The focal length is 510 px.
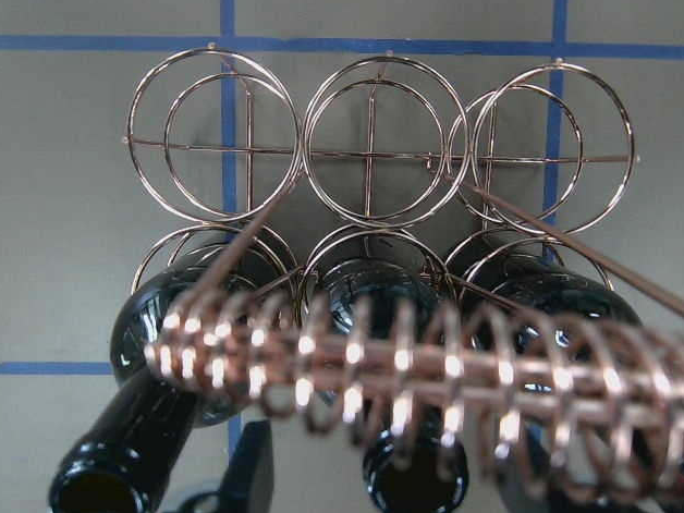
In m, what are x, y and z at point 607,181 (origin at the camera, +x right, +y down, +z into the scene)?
(0.196, -0.056, 0.374)

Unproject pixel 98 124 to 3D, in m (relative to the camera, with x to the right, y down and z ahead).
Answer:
(-0.174, -0.094, 0.362)

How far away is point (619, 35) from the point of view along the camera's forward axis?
35.9cm

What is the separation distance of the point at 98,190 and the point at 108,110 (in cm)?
5.7

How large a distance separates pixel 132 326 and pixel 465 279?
0.174m

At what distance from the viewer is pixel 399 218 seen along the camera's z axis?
0.374m

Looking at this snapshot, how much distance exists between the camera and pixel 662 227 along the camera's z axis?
379mm

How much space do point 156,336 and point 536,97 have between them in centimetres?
30.6

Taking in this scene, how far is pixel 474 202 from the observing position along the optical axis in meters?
0.372

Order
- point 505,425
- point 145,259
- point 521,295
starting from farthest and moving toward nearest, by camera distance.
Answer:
point 145,259 > point 521,295 > point 505,425

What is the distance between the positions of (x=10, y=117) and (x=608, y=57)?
43.0 cm

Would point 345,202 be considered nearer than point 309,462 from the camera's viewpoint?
Yes

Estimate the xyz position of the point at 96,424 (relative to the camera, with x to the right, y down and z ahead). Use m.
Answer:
(-0.068, 0.047, 0.141)

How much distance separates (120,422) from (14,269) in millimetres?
300

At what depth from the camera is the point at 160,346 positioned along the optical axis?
6.55 inches

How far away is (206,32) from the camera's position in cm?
35.5

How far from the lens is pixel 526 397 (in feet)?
0.379

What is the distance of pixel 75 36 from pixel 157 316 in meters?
0.251

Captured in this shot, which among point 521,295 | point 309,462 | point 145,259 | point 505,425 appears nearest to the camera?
point 505,425

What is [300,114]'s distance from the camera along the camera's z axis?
1.190 feet

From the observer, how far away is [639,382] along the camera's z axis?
114mm

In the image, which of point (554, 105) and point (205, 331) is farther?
point (554, 105)

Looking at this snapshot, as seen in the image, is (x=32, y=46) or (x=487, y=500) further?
(x=487, y=500)
